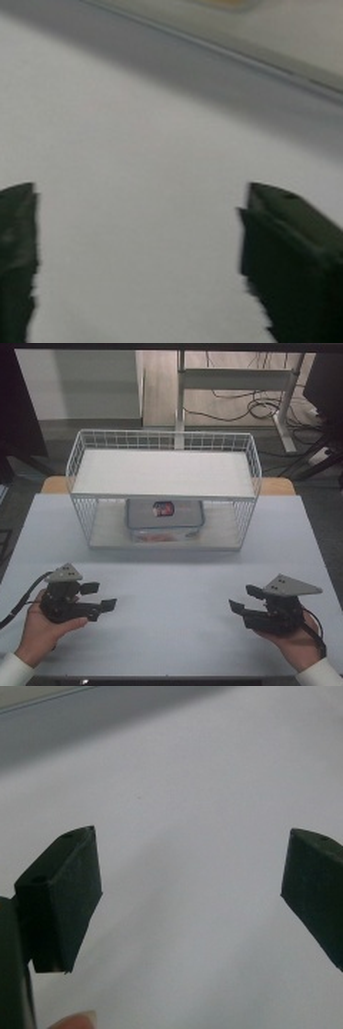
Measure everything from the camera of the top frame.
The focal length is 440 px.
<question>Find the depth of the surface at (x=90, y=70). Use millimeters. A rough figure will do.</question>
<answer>275 mm</answer>
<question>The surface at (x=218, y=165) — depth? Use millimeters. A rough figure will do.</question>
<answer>229 mm</answer>
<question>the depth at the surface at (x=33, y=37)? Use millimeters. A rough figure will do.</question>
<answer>298 mm</answer>
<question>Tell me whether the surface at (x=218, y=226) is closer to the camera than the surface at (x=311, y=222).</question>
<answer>no</answer>
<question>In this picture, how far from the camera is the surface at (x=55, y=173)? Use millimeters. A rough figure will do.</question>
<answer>222 mm</answer>
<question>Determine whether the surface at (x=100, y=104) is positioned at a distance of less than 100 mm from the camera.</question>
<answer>no</answer>
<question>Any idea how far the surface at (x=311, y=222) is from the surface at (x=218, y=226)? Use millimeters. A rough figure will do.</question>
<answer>123 mm</answer>
